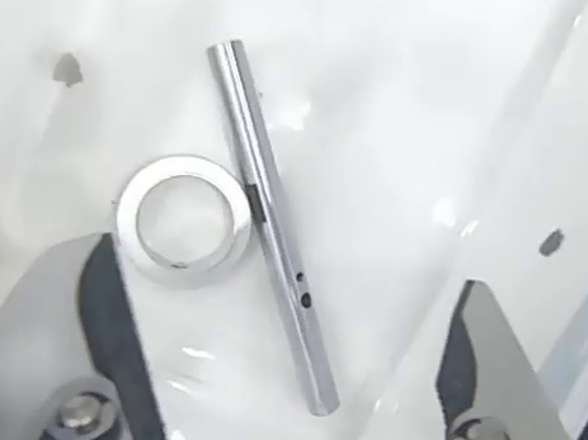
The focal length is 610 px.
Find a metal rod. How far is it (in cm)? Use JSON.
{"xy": [230, 65], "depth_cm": 23.4}
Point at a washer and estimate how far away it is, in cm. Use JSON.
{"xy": [173, 168], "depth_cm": 23.8}
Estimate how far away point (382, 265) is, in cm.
26.8
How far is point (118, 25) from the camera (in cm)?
22.9
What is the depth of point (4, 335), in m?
0.105
